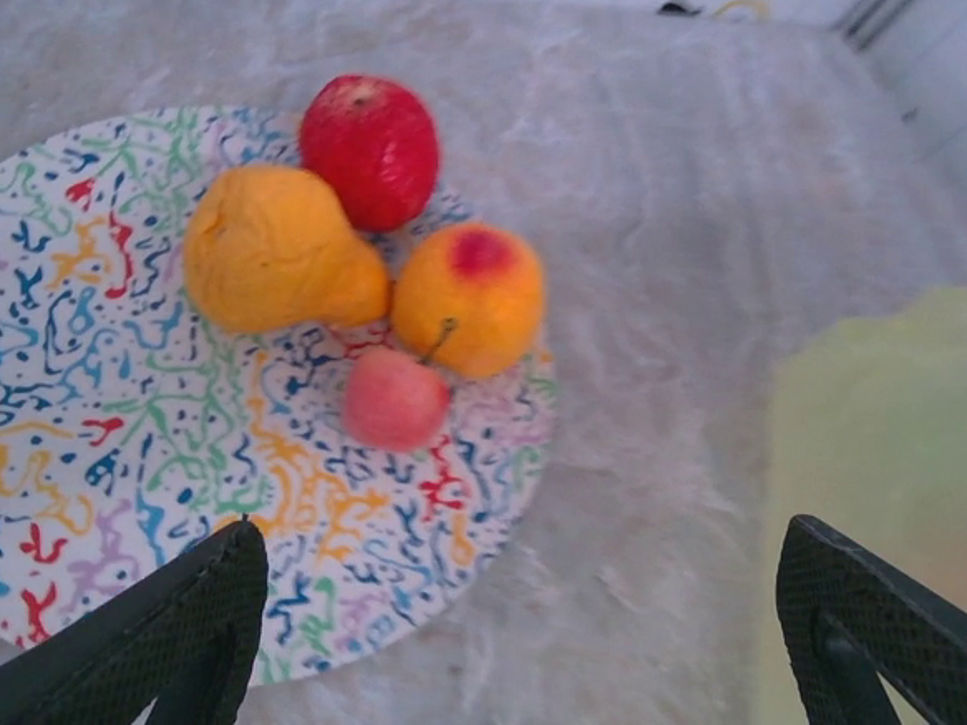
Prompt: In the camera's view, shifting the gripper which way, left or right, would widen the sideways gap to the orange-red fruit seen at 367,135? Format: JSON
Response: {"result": "right"}

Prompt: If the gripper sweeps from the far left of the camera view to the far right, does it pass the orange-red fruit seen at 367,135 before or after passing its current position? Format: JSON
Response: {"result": "before"}

